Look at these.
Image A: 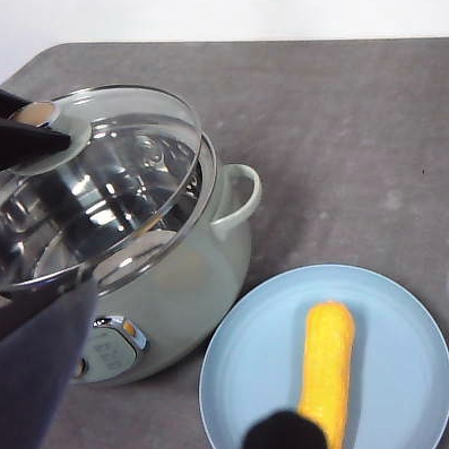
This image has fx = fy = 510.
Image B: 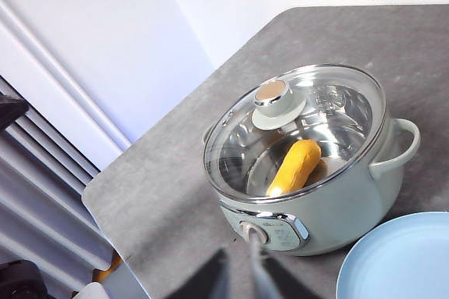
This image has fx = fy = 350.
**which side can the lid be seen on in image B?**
right

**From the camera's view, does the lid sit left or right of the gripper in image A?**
left

